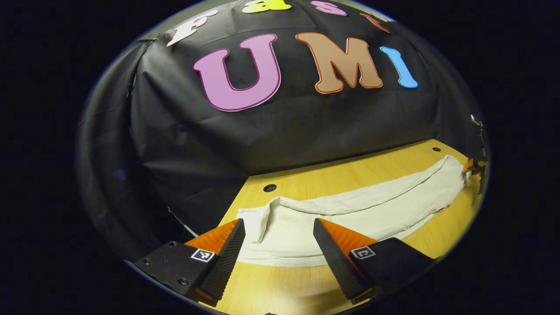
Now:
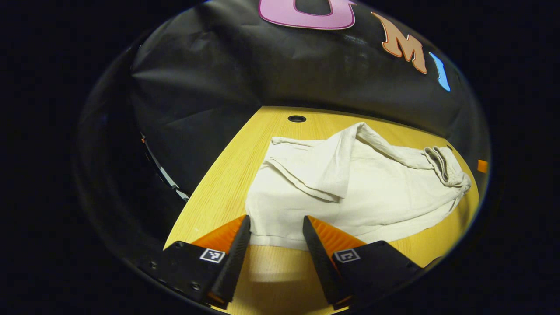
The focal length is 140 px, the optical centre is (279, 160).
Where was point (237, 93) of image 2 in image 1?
[225, 173]
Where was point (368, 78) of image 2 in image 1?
[317, 133]
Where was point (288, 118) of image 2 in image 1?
[264, 188]
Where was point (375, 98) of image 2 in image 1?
[333, 147]
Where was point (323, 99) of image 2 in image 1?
[289, 164]
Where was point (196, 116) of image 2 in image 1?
[202, 192]
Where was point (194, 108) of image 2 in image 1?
[199, 187]
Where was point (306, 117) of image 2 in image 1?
[276, 185]
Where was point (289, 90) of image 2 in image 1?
[260, 164]
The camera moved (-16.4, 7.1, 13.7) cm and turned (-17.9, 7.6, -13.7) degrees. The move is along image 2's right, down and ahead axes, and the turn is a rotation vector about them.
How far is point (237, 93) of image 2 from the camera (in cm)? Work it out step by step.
In image 1: (225, 173)
Lens distortion: too large to triangulate
Depth ~ 39.7 cm
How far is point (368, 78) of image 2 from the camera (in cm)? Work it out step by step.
In image 1: (317, 133)
Lens distortion: too large to triangulate
Depth ~ 30.0 cm
